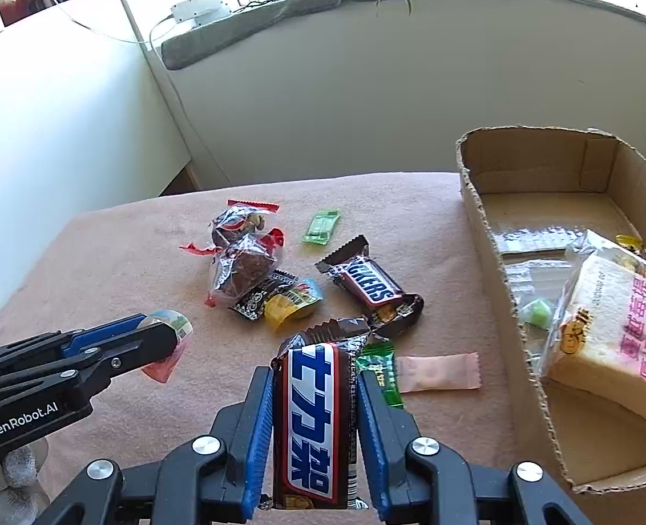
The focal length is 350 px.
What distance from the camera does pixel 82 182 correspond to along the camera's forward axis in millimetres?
543

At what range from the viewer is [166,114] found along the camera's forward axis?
0.751 metres

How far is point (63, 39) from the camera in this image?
1.409 feet

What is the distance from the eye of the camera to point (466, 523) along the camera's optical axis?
49 millimetres

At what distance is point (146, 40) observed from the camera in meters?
0.625

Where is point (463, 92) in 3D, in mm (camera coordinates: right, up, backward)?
(271, 331, -584)

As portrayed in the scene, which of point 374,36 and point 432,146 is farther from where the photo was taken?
point 432,146

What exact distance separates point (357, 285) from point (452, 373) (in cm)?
8.2

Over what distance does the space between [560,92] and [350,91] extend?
16.83 inches

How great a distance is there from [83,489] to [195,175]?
92.5 cm

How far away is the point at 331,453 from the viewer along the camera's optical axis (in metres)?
0.093

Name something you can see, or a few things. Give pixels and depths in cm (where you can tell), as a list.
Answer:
- small green candy (379, 366)
- yellow packet (628, 241)
- blue-and-white label (316, 420): 9.8 cm
- small dark patterned wrapper (263, 295): 25.3 cm
- pale pink sachet (440, 372): 18.3 cm
- open cardboard box (480, 227)

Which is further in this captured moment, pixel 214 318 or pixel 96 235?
pixel 96 235

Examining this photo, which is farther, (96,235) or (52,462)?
(96,235)

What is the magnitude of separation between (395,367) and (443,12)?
0.610 m

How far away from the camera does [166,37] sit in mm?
636

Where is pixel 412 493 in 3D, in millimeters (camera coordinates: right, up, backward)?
(20, -50, -63)

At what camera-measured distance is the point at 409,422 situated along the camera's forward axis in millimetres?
86
